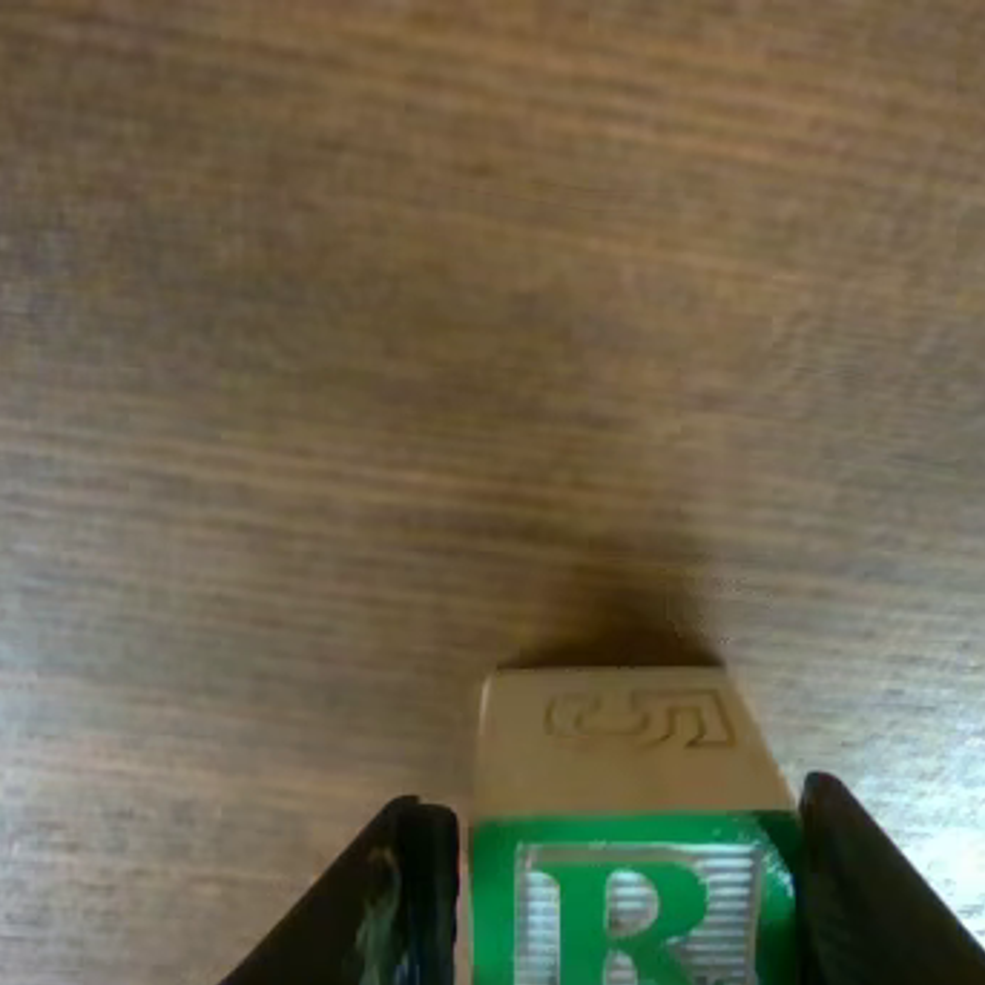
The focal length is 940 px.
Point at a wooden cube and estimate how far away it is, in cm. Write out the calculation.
Position in the image: (636, 831)
Endpoints: (472, 851), (794, 851)
Size in pixels = 794 - 472 = 322 px
Physical size ≈ 2.7 cm
Depth = focal length * physical size / size in pixels = 940 * 2.7 / 322 = 7.9 cm
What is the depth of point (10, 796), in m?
0.114
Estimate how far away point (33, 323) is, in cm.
10.1
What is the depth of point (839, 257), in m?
0.104
